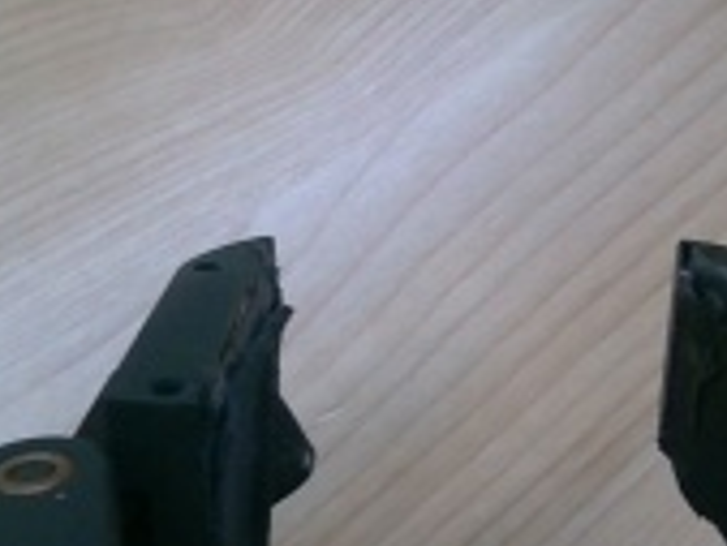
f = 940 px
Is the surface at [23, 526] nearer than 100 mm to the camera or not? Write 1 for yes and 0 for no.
1
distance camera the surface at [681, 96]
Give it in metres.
0.190 m
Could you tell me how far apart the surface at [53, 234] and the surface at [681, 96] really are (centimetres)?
12.5 cm
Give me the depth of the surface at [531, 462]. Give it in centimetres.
16.2 cm
